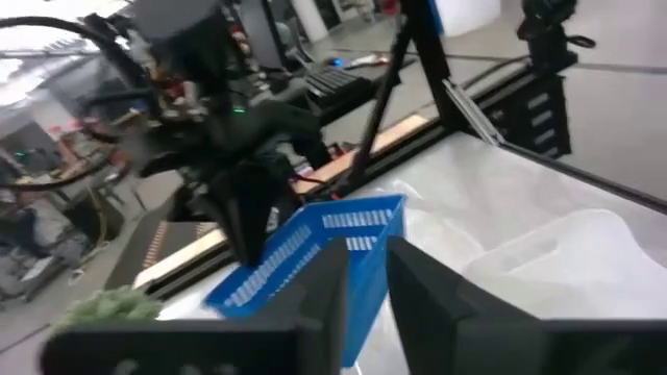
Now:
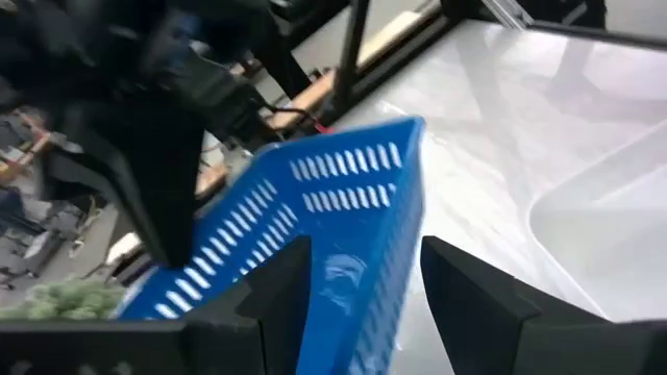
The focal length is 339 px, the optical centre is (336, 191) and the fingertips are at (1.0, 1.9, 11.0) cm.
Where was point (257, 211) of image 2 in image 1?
[297, 245]
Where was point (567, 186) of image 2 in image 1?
[493, 255]
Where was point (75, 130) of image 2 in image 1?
[214, 182]
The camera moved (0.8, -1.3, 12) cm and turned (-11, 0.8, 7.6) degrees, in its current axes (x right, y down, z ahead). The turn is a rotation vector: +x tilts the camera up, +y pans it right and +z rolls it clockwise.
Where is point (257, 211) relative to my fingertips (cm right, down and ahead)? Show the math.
In image 1: (297, 245)
Lens distortion: small
Without the rotation = (297, 245) rotated by (11, -0.8, -7.6) degrees = (296, 185)
Disparity in x = 296 - 257 = 39 px
Pixels from centre = 296 - 336 = -40 px
Depth = (focal length · move right - pixels from centre · move ahead) / disparity = (339 · 0.8 - (-40) · 12) / 39 = (271.2 - (-480)) / 39 = 751.2 / 39 = 19.3 cm
Right of the camera = (x - centre x) · depth / focal length = (257 - 336) · 19.3 / 339 = -4.5 cm
Down from the camera = (y - centre y) · depth / focal length = (211 - 191) · 19.3 / 339 = 1.1 cm
Offset = (right, down, depth) - fingertips = (-4.5, 1.1, 19.3) - (1.0, 1.9, 11.0) = (-5.5, -0.8, 8.3) cm
Would closing now pinch that exact spot? no
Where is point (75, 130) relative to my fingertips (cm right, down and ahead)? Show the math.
In image 1: (214, 182)
Lens distortion: small
Without the rotation = (214, 182) rotated by (11, -0.8, -7.6) degrees = (202, 133)
Disparity in x = 202 - 75 = 127 px
Pixels from centre = 202 - 336 = -134 px
Depth = (focal length · move right - pixels from centre · move ahead) / disparity = (339 · 0.8 - (-134) · 12) / 127 = (271.2 - (-1608)) / 127 = 1879.2 / 127 = 14.8 cm
Right of the camera ≈ -11.6 cm
Down from the camera ≈ -2.7 cm
Offset = (right, down, depth) - fingertips = (-11.6, -2.7, 14.8) - (1.0, 1.9, 11.0) = (-12.6, -4.6, 3.8) cm
Would closing now pinch that exact spot? no
